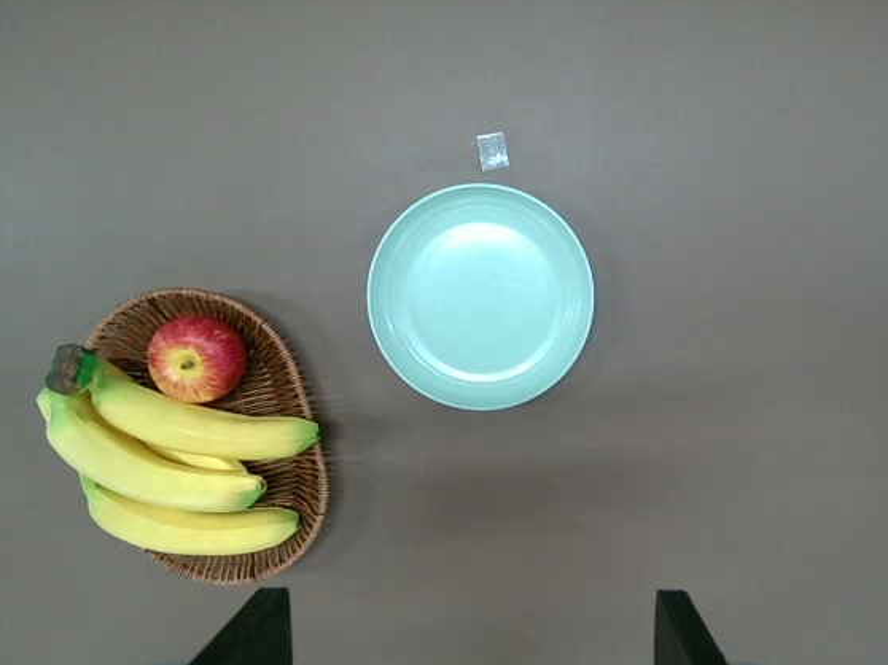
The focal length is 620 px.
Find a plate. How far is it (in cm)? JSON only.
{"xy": [479, 279], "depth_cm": 55.4}
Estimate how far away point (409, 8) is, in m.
0.519
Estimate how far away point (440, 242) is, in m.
0.548
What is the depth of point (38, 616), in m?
0.622
